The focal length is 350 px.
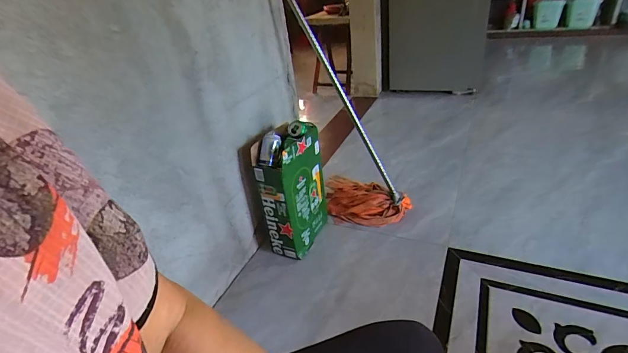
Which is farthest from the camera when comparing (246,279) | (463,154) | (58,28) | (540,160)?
(463,154)

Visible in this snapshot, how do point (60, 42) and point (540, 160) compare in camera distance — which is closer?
point (60, 42)

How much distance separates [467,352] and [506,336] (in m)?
0.13

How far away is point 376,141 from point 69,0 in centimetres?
162.5

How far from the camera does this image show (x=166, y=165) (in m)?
0.94

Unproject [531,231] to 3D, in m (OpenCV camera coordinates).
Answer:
(0.828, 0.208, 1.339)

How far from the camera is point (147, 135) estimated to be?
0.88 metres

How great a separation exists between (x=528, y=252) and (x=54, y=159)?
55.88 inches

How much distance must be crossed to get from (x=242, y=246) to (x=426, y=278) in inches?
27.02

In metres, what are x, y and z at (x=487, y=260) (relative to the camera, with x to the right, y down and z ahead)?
(0.621, 0.302, 1.261)

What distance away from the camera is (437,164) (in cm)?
187.8

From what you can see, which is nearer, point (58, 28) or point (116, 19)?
point (58, 28)

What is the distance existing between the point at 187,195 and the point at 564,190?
5.052ft

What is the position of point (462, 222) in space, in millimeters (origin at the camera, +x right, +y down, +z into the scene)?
(613, 192, 1455)

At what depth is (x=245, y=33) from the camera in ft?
3.79

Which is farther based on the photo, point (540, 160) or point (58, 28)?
point (540, 160)

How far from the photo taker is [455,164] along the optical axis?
1878mm

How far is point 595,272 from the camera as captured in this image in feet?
3.75

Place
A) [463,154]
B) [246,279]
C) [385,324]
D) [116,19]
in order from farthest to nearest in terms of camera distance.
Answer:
[463,154] > [246,279] > [116,19] > [385,324]

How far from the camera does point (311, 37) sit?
1276mm

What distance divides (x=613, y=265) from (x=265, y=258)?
1197 millimetres

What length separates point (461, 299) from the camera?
1.15 metres

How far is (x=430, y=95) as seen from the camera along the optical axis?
2.61 meters
